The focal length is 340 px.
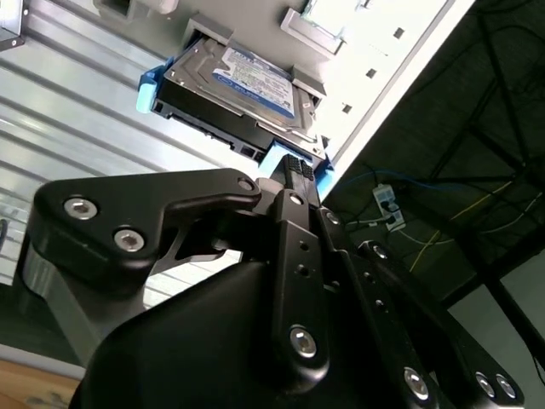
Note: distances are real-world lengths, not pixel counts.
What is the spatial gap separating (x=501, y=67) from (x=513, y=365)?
117.5cm

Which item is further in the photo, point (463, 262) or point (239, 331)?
point (463, 262)

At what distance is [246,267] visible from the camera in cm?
8.8

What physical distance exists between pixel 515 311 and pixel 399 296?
47.15 inches

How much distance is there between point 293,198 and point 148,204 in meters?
0.057

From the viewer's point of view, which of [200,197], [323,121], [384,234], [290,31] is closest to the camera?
[200,197]

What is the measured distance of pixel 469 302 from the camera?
163.9cm

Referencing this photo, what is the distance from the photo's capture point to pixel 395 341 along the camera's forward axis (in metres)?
0.075

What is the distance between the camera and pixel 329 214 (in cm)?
13.1

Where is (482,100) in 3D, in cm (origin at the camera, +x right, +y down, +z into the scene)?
(72.0, -35.0, 113.7)

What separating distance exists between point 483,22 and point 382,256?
1.215 metres

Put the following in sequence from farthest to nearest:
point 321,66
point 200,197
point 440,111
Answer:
point 440,111 > point 321,66 > point 200,197

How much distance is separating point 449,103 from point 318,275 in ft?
4.193

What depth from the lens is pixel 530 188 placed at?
1.342 m

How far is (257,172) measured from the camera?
0.385 meters

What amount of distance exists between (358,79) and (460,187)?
121.5cm

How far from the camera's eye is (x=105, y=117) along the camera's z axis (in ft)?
1.146

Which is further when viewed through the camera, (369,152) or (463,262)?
(463,262)

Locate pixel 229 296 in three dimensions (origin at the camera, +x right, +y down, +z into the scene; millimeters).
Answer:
(-10, 21, 76)

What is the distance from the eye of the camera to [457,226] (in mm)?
1441

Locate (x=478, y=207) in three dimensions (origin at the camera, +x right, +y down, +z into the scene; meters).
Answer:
(0.864, 0.020, 1.395)

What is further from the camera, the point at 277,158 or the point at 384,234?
the point at 384,234

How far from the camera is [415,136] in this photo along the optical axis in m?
1.225
